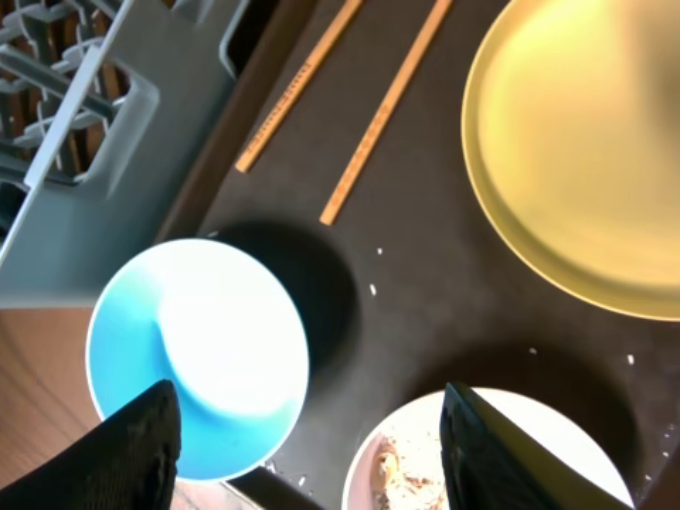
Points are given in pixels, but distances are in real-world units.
### What's the distance between point (155, 420) and point (588, 269)? Answer in a sentence.
Point (155, 420) and point (588, 269) sit about 8.9 inches from each other.

### checking depth order, point (635, 320) or point (26, 397) nearer the camera? Answer in a sentence.
Between point (26, 397) and point (635, 320), the nearer to the camera turns out to be point (635, 320).

### camera to point (197, 276) distance pls
Answer in a sentence.
In camera coordinates, point (197, 276) has a depth of 10.0 inches.

### point (155, 420) or point (230, 346) nearer to camera
Answer in a sentence.
Point (155, 420) and point (230, 346) differ in depth, and the closer of them is point (155, 420).

### What's the distance from my viewpoint to point (588, 269)? Answer in a sentence.
The camera sees point (588, 269) at a depth of 9.4 inches.

### Work out how far point (360, 384) is from point (26, 397). Answer in a sentence.
In the real scene, point (360, 384) and point (26, 397) are separated by 8.8 inches, point to point.

### If I drew a straight line from point (197, 276) to point (635, 320), how long would it be? Answer in a sentence.
The real-world distance between point (197, 276) and point (635, 320) is approximately 9.0 inches.

### Find the depth of point (360, 384). Answer in a sentence.
The camera sees point (360, 384) at a depth of 10.0 inches.

